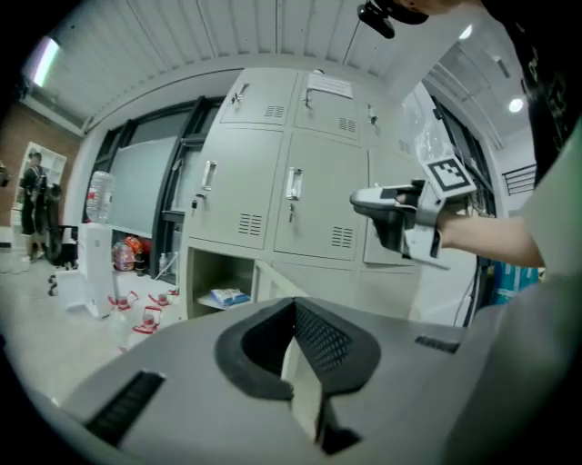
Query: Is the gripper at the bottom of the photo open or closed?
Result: The gripper looks closed on the edge of a thin, pale panel.
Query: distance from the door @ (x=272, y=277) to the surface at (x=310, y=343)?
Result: 19.6 centimeters
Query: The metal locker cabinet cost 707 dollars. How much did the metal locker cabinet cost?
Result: The metal locker cabinet cost 707 dollars.
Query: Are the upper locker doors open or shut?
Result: They are shut.
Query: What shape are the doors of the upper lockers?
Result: The upper locker doors are rectangular.
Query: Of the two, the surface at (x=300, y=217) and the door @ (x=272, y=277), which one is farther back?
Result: The surface at (x=300, y=217)
